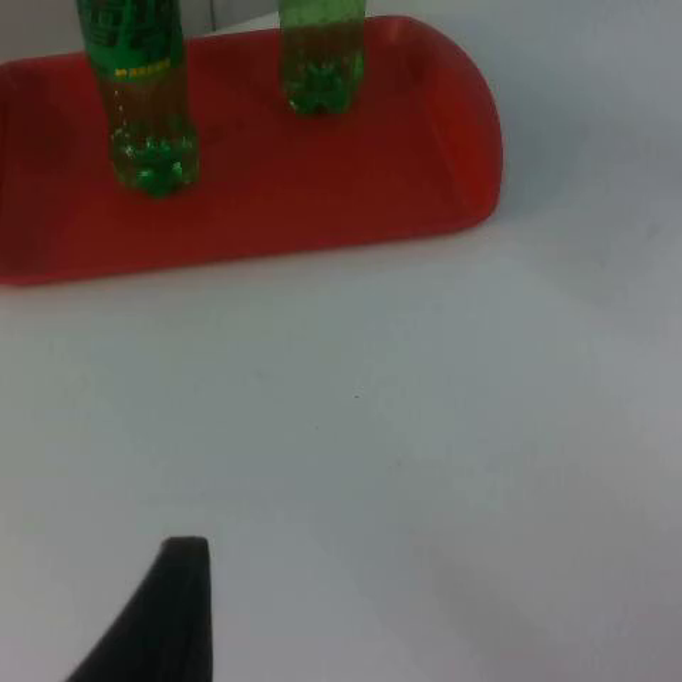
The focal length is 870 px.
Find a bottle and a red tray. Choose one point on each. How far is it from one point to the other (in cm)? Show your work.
Bottle: at (134, 36), depth: about 51.4 cm
Red tray: at (405, 166), depth: about 61.7 cm
Gap across the image: about 18.8 cm
Depth gap = 61.7 - 51.4 = 10.3 cm
Total distance = sqrt(gap across the image^2 + depth gap^2) = sqrt(18.8^2 + 10.3^2) = 21.4 cm
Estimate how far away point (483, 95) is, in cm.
62.2
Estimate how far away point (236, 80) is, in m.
0.698
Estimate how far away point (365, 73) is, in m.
0.693
